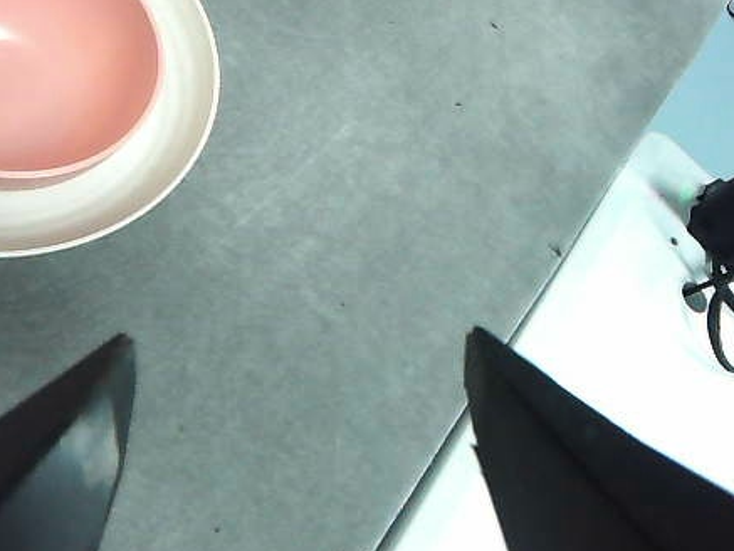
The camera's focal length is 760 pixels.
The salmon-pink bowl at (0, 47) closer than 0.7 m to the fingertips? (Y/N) Y
